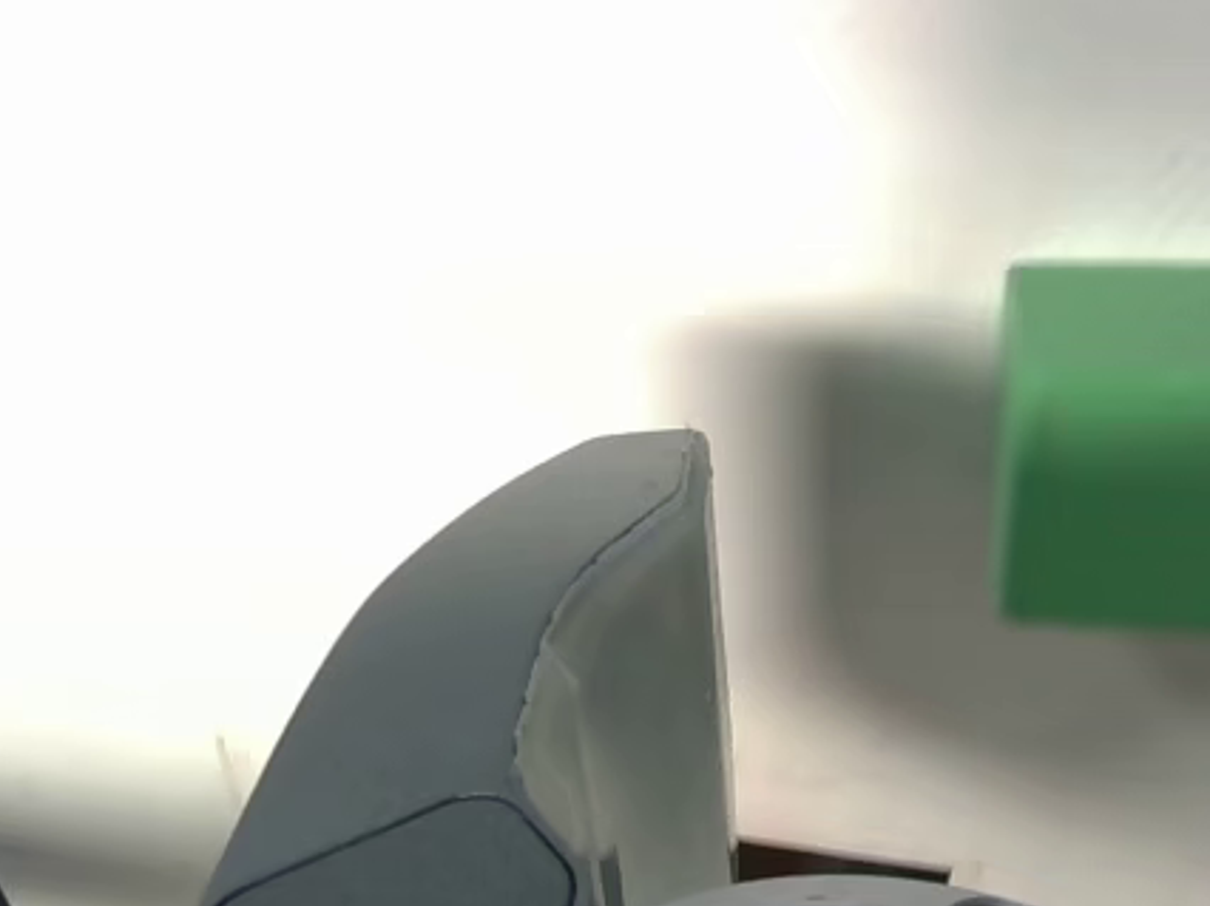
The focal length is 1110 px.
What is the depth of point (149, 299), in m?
0.203
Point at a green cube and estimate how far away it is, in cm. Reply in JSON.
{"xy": [1180, 399], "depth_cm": 13.5}
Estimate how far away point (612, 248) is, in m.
0.181
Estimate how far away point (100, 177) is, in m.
0.192
